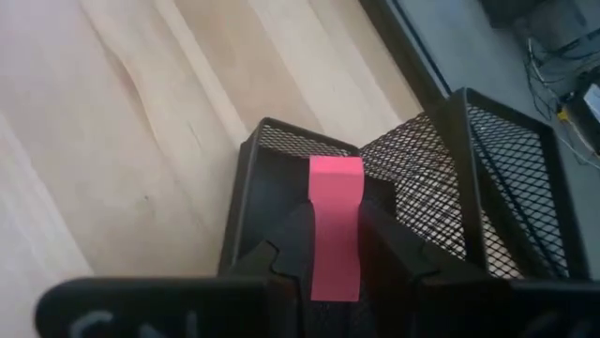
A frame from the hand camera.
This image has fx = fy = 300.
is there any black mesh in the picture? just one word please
yes
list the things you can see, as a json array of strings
["pink block", "black mesh organizer", "wooden tabletop", "black gripper", "cables"]
How far apart, point to point, are the pink eraser located at x=335, y=221 and the spot at x=45, y=279 in centimeters? Return JSON.
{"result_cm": 11.4}
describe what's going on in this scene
a dark gripper is at the bottom of the view, with a pink block at its fingers, over a black mesh organizer. the organizer sits on a light wooden tabletop. past the table's edge there's a grey area with some loose cables.
Is the pink eraser located at x=335, y=221 further back in the scene than the spot at x=62, y=96? Return JSON.
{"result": false}
whats closer to the camera the spot at x=248, y=53 or the spot at x=55, y=232
Return JSON.
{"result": "spot at x=55, y=232"}
